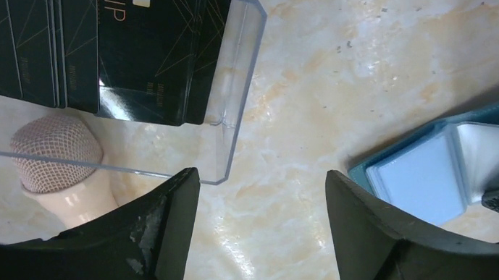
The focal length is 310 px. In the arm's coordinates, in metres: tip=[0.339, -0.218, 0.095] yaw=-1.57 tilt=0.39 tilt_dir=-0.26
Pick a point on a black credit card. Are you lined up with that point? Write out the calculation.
Black credit card: pixel (38, 64)
Spot straight below the gripper: (248, 113)
Error right in the picture ≈ -0.117 m
Error up in the picture ≈ 0.042 m
Picture right, in the arm's axes = (cos(yaw), sin(yaw)) = (cos(-1.57), sin(-1.57)) = (0.001, -1.000)
Picture up, in the arm's axes = (-sin(yaw), cos(yaw)) = (1.000, 0.001)
Move = error right × picture right + error up × picture up = -0.117 × (0.001, -1.000) + 0.042 × (1.000, 0.001) = (0.042, 0.117) m
New position = tip + move = (0.339, -0.218) + (0.042, 0.117) = (0.381, -0.101) m
Distance to move = √(0.042² + 0.117²) = 0.124 m
Lined up (within 0.02 m)? 0.124 ≥ 0.02, so no
